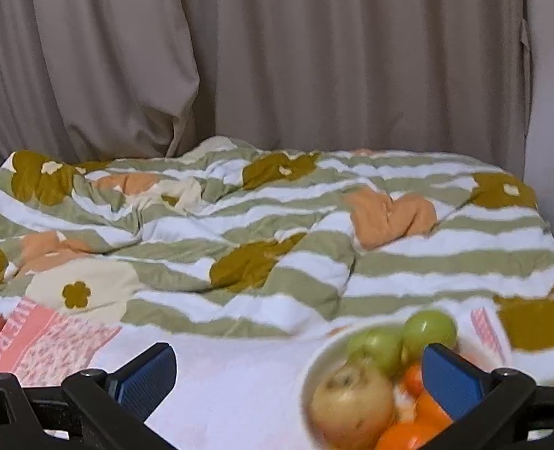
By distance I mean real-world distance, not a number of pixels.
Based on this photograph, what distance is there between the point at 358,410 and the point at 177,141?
4.231 feet

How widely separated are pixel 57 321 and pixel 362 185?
802mm

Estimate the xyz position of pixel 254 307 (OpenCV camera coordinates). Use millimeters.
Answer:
(-40, 144, 722)

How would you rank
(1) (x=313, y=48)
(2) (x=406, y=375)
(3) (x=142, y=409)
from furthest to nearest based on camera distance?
(1) (x=313, y=48)
(2) (x=406, y=375)
(3) (x=142, y=409)

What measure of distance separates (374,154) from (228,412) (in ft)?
3.60

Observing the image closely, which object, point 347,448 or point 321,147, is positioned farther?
point 321,147

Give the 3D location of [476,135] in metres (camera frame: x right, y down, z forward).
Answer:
(0.725, -0.339, 1.387)

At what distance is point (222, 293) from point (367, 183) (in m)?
0.50

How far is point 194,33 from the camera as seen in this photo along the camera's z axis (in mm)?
1291

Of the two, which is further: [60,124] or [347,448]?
[60,124]

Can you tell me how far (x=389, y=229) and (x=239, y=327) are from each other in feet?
1.41

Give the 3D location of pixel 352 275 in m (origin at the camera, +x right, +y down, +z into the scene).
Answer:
(0.154, 0.103, 0.842)

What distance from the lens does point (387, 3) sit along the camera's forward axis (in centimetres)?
118.6

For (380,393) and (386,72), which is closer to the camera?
(380,393)

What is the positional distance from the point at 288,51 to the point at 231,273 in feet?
2.80

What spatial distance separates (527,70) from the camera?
1091mm

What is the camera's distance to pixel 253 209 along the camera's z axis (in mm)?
1074

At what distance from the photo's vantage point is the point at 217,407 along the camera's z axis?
381mm

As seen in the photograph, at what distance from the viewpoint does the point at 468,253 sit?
826 millimetres

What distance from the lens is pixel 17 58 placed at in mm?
1329

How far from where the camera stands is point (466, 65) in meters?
1.26

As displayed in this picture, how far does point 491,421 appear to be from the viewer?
0.215 feet

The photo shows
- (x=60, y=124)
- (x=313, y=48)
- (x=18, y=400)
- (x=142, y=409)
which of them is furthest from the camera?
(x=60, y=124)
